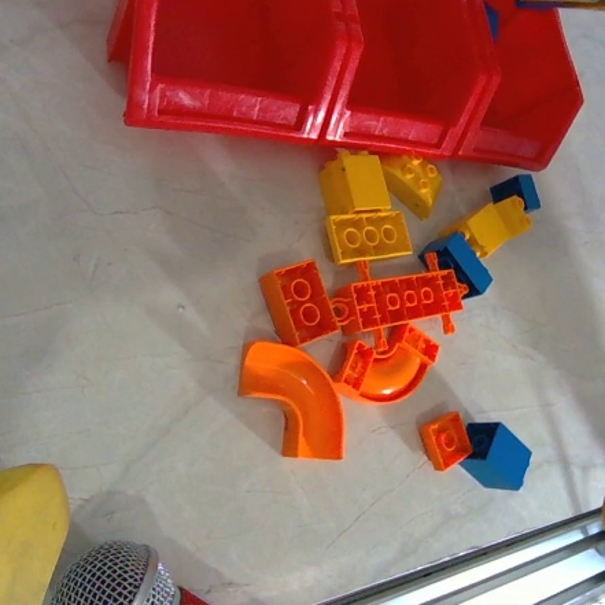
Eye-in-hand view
Which way in the image would the blue brick near (495, 454) need to slide to cover the orange arch, left or right?
Answer:
left
If the blue brick near (495, 454) stays put and the orange arch is nudged so they touch, which way is the orange arch nudged, right or left, as the camera sees it?
Answer:
right
